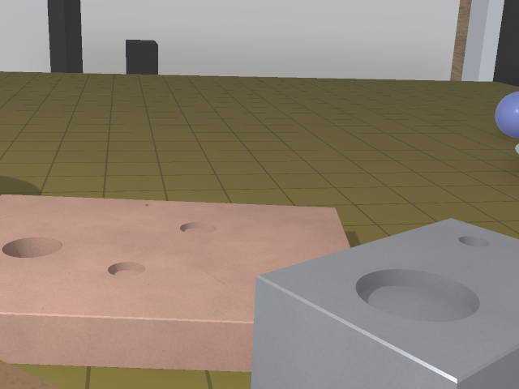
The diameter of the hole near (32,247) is 25 mm.
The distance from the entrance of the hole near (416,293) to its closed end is 4 mm.
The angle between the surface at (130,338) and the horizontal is 90 degrees.
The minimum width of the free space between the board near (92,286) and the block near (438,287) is 20 mm.
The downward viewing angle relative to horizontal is 16 degrees.
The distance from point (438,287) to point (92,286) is 140 mm.
